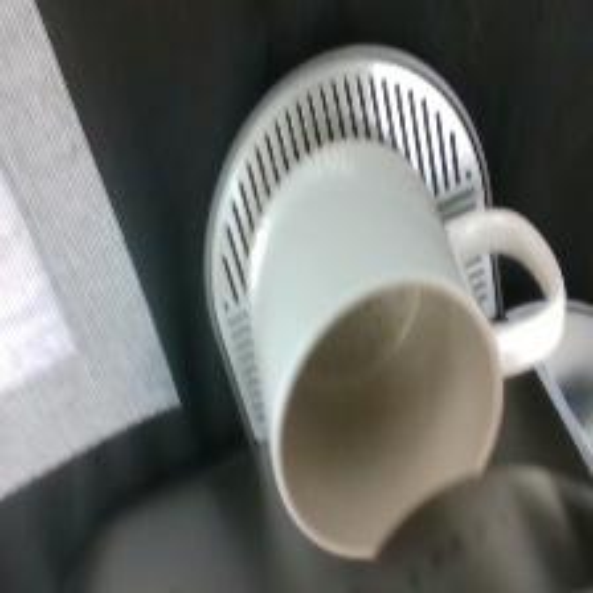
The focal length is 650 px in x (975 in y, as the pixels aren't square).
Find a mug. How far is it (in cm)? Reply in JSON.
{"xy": [382, 369], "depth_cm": 34.2}
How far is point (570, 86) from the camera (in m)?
0.346
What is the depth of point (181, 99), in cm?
31.5
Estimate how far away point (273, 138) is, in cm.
30.5
